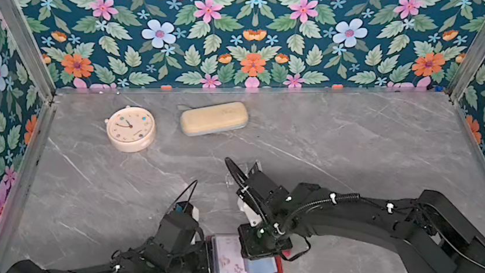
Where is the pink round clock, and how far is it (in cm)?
(130, 128), 111.6 cm
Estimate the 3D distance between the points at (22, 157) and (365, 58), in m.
0.979
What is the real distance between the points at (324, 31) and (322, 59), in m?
0.092
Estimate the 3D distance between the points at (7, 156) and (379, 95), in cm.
102.0
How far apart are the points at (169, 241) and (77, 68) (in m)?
0.701
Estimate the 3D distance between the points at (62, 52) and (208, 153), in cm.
49.5
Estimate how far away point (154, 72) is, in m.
1.221
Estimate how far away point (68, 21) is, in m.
1.091
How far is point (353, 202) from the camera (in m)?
0.613
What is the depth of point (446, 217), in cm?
52.7
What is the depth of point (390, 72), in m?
1.228
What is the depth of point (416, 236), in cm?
50.4
